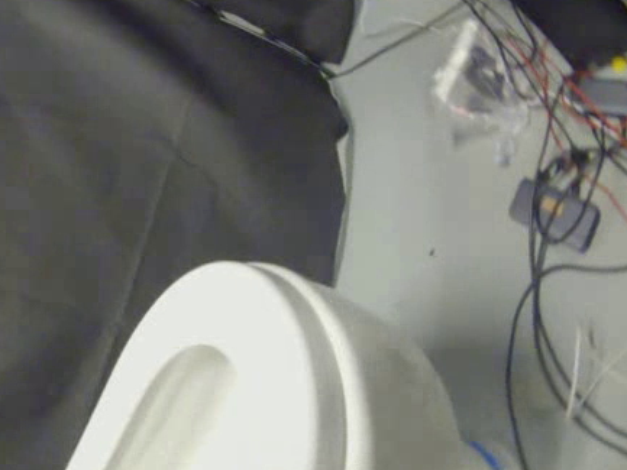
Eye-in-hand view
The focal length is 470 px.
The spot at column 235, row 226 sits 782 millimeters from the camera.
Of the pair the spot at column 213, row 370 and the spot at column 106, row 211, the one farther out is the spot at column 106, row 211.
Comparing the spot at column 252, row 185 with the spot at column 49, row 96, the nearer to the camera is the spot at column 49, row 96.
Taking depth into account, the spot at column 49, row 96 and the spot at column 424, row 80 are 608 millimeters apart.
